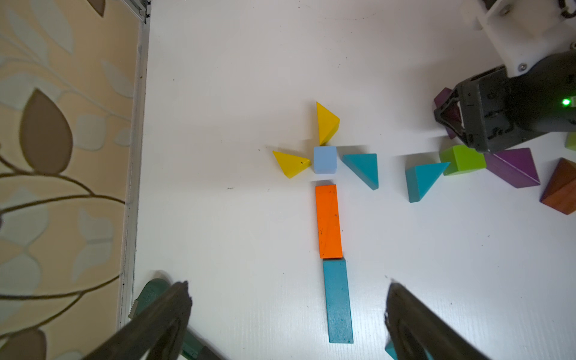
Question: In which direction and by how much should the end effector translate sideways to align with the orange bar @ (327, 198)?
Answer: right: 54 mm

